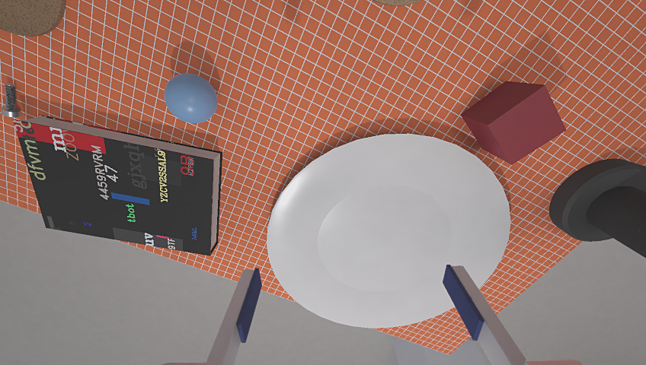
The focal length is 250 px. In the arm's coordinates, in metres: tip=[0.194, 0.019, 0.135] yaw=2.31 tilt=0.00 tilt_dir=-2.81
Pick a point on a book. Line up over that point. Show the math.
Book: at (123, 184)
Going straight down, the gripper lands at: (338, 171)
Offset right in the image ≈ -0.208 m
Offset up in the image ≈ -0.003 m
Image right, in the arm's axes = (cos(yaw), sin(yaw)) = (cos(2.31), sin(2.31)) = (-0.674, 0.739)
Image up, in the arm's axes = (-sin(yaw), cos(yaw)) = (-0.739, -0.674)
Move = offset right × image right + offset up × image up = -0.208 × (-0.674, 0.739) + (-0.003) × (-0.739, -0.674) = (0.142, -0.152) m
New position = tip + move = (0.194, 0.019) + (0.142, -0.152) = (0.336, -0.133) m
Length of the move = √(0.142² + (-0.152)²) = 0.208 m
Lined up to begin with (within 0.02 m)? 0.208 ≥ 0.02, so no
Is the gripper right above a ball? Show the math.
Ball: at (190, 98)
Going straight down, the gripper lands at: (338, 171)
Offset right in the image ≈ -0.114 m
Offset up in the image ≈ 0.075 m
Image right, in the arm's axes = (cos(yaw), sin(yaw)) = (cos(2.31), sin(2.31)) = (-0.674, 0.739)
Image up, in the arm's axes = (-sin(yaw), cos(yaw)) = (-0.739, -0.674)
Move = offset right × image right + offset up × image up = -0.114 × (-0.674, 0.739) + 0.075 × (-0.739, -0.674) = (0.021, -0.135) m
New position = tip + move = (0.194, 0.019) + (0.021, -0.135) = (0.215, -0.116) m
Length of the move = √(0.021² + (-0.135)²) = 0.137 m
Lined up (within 0.02 m)? 0.137 ≥ 0.02, so no
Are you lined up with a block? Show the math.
Block: at (514, 120)
Going straight down, the gripper lands at: (338, 171)
Offset right in the image ≈ 0.134 m
Offset up in the image ≈ 0.051 m
Image right, in the arm's axes = (cos(yaw), sin(yaw)) = (cos(2.31), sin(2.31)) = (-0.674, 0.739)
Image up, in the arm's axes = (-sin(yaw), cos(yaw)) = (-0.739, -0.674)
Move = offset right × image right + offset up × image up = 0.134 × (-0.674, 0.739) + 0.051 × (-0.739, -0.674) = (-0.128, 0.065) m
New position = tip + move = (0.194, 0.019) + (-0.128, 0.065) = (0.066, 0.084) m
Length of the move = √((-0.128)² + 0.065²) = 0.144 m
Lined up (within 0.02 m)? 0.144 ≥ 0.02, so no
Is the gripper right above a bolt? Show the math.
Bolt: at (10, 102)
Going straight down, the gripper lands at: (338, 171)
Offset right in the image ≈ -0.293 m
Offset up in the image ≈ 0.075 m
Image right, in the arm's axes = (cos(yaw), sin(yaw)) = (cos(2.31), sin(2.31)) = (-0.674, 0.739)
Image up, in the arm's axes = (-sin(yaw), cos(yaw)) = (-0.739, -0.674)
Move = offset right × image right + offset up × image up = -0.293 × (-0.674, 0.739) + 0.075 × (-0.739, -0.674) = (0.142, -0.267) m
New position = tip + move = (0.194, 0.019) + (0.142, -0.267) = (0.336, -0.248) m
Length of the move = √(0.142² + (-0.267)²) = 0.302 m
Lined up (within 0.02 m)? 0.302 ≥ 0.02, so no
